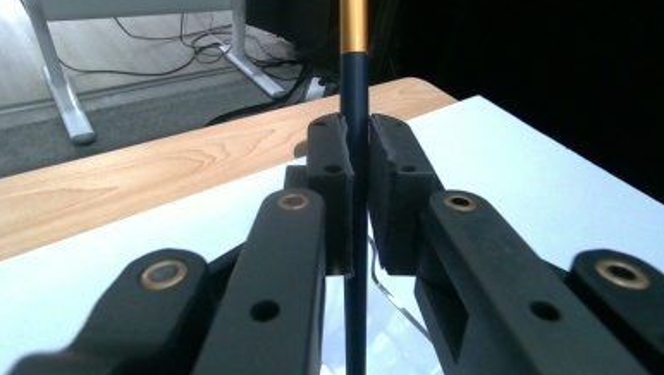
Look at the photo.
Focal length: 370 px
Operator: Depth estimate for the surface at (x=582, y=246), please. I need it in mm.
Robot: about 302 mm
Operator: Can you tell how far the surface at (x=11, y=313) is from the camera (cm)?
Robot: about 18.9 cm
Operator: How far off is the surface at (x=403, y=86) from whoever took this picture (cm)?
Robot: about 51.7 cm
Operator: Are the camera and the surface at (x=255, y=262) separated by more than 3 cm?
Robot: yes
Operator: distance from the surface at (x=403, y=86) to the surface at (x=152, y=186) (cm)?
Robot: about 35.6 cm
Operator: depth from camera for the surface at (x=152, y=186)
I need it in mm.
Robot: about 298 mm
